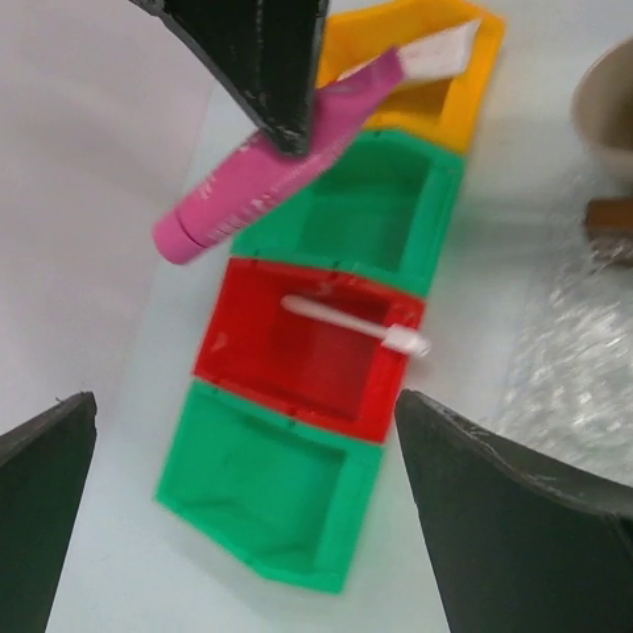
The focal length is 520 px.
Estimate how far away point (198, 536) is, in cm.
54.4
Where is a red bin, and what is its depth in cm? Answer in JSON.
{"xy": [276, 355], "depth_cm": 52.4}
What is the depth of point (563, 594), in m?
0.068
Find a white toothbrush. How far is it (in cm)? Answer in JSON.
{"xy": [354, 322], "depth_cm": 44.7}
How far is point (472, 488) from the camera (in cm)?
9.6
